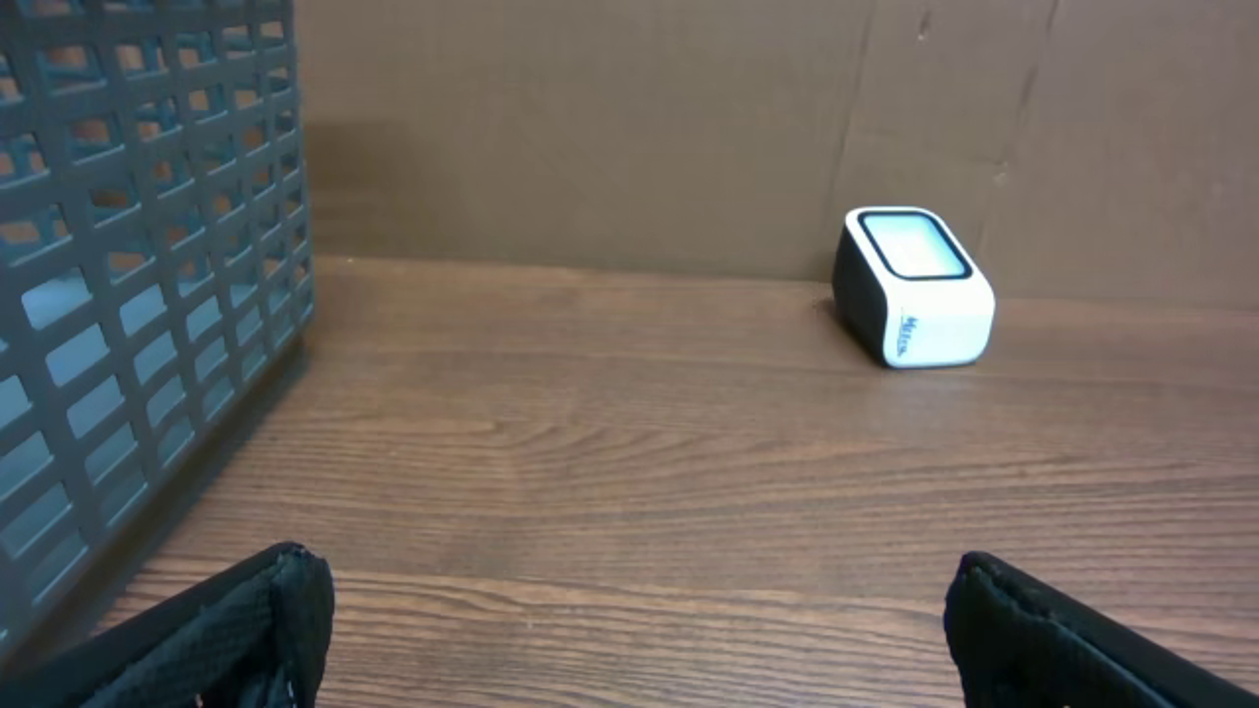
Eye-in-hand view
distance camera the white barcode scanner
The depth of the white barcode scanner is 464 millimetres.

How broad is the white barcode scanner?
The width of the white barcode scanner is 119 millimetres.

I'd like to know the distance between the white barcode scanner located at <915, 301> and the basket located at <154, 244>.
The direct distance between the white barcode scanner located at <915, 301> and the basket located at <154, 244> works out to 451 millimetres.

